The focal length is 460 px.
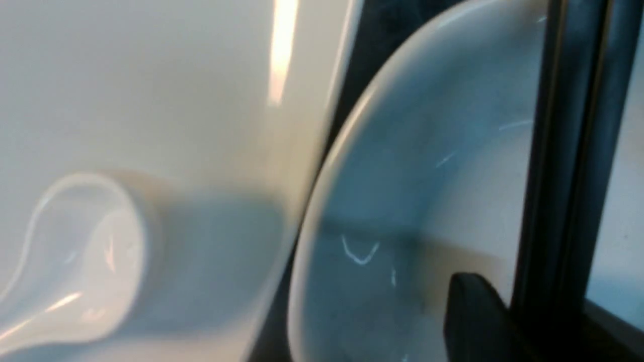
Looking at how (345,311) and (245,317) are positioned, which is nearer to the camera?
(345,311)

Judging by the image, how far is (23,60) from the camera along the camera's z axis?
0.13 m

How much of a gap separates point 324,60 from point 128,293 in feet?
0.31

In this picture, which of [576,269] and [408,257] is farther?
[408,257]

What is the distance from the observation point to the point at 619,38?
0.07m

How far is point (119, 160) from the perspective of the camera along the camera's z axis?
138 millimetres

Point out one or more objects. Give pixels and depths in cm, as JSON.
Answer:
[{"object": "dish", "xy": [403, 201], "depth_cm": 12.0}, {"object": "chopsticks", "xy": [568, 150], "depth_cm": 7.3}]

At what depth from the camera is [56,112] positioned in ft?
0.45

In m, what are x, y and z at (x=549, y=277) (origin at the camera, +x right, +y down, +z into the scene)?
(0.037, 0.015, 0.078)

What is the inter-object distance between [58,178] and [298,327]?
8.8 centimetres

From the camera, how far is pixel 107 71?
13.1 cm

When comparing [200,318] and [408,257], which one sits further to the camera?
[200,318]

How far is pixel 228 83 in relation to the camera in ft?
0.42

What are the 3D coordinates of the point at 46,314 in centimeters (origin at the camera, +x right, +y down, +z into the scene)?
(-9.7, 4.3, 15.5)

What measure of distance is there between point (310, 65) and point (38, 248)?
0.11 m

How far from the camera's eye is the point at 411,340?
0.14 meters

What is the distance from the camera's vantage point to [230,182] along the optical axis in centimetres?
13.7

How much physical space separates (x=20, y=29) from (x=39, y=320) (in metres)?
0.10
